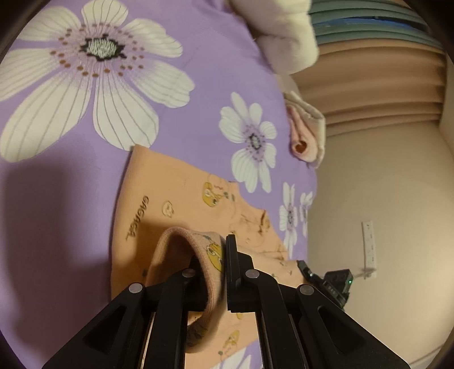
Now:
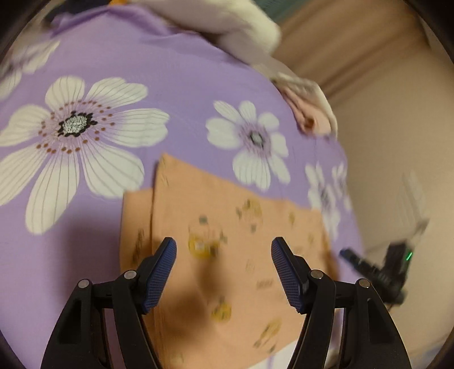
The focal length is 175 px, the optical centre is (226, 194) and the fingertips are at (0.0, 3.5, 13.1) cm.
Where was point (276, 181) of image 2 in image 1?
[260, 187]
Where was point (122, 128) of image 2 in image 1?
[149, 76]
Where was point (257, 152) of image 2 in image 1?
[252, 154]
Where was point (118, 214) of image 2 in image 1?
[120, 168]
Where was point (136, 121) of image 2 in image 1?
[164, 76]
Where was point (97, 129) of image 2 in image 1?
[123, 64]
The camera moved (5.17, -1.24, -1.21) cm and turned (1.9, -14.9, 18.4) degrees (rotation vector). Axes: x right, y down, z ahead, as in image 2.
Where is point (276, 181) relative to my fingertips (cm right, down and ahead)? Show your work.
In image 1: (260, 187)
Lens distortion: small
Without the rotation = (260, 187) rotated by (-1.9, 14.9, -18.4) degrees = (306, 173)
Parallax in x = 306 - 276 = 30 px
Pixels from centre = 306 - 226 = 80 px
Depth = (focal length * move right - pixels from centre * move ahead) / parallax = (175 * 5.17 - 80 * (-1.21)) / 30 = (904.75 - (-96.8)) / 30 = 1001.55 / 30 = 33.4 cm
Right of the camera: about 9.8 cm
Down from the camera: about -2.6 cm
Offset = (right, down, depth) - fingertips = (9.8, -2.6, 33.4) - (0.0, 3.5, 13.1) = (9.8, -6.1, 20.3) cm
Between the fingers? no
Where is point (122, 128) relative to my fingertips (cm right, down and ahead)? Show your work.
In image 1: (149, 76)
Lens distortion: noticeable, but triangulation still works here
Without the rotation = (149, 76) rotated by (-1.9, 14.9, -18.4) degrees = (171, 115)
Parallax in x = 171 - 122 = 49 px
Pixels from centre = 171 - 226 = -55 px
Depth = (focal length * move right - pixels from centre * move ahead) / parallax = (175 * 5.17 - (-55) * (-1.21)) / 49 = (904.75 - 66.55) / 49 = 838.2 / 49 = 17.1 cm
Right of the camera: about -12.4 cm
Down from the camera: about -7.9 cm
Offset = (right, down, depth) - fingertips = (-12.4, -7.9, 17.1) - (0.0, 3.5, 13.1) = (-12.4, -11.4, 4.0) cm
Between the fingers? no
